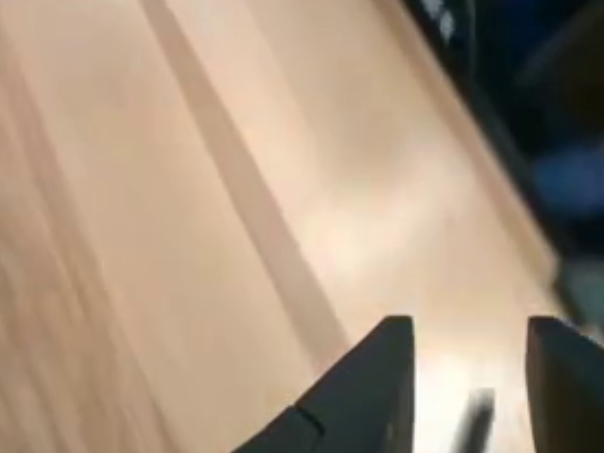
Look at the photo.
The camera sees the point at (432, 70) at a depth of 33.6cm.
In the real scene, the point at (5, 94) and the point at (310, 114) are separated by 10.5cm, point to point.
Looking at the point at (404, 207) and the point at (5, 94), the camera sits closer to the point at (5, 94).
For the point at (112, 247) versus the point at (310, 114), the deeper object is the point at (310, 114).
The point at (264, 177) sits 23.0cm from the camera.
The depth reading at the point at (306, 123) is 25.8cm.
